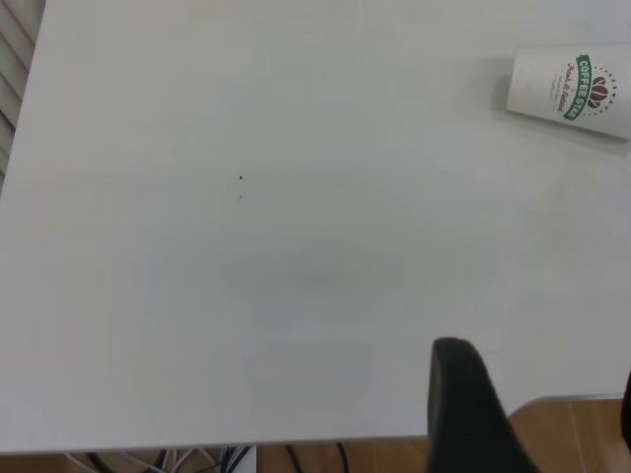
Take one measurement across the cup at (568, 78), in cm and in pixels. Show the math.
True size ≈ 6.5 cm
Opposite edges: (568, 48), (568, 124)
Apparent size = 124 - 48 = 76 px
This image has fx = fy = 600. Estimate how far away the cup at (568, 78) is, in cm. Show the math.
Depth = focal length · true size / apparent size = 600 · 6.5 / 76 = 51.3 cm
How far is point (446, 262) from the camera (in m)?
0.51
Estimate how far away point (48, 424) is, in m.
0.46
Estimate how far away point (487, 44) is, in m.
0.62
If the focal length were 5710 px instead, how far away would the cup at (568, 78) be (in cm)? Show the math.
Depth = focal length · true size / apparent size = 5710 · 6.5 / 76 = 488.4 cm
